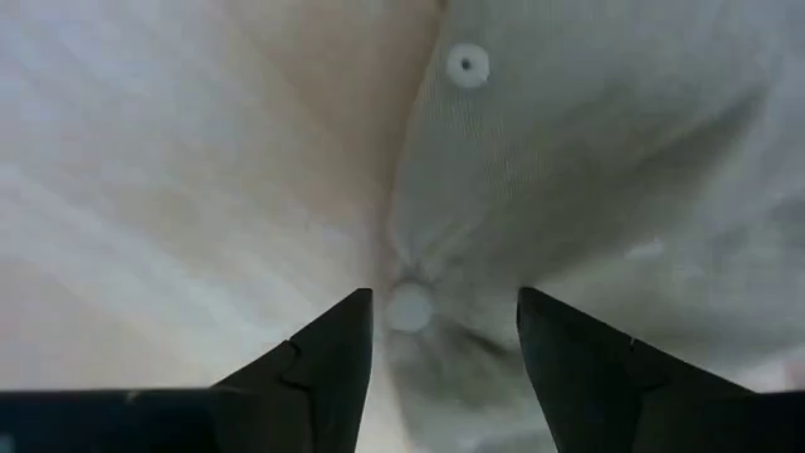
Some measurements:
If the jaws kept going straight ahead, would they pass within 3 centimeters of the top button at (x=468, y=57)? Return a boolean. false
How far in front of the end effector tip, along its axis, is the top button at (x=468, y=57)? 0.038 meters from the fingertips.
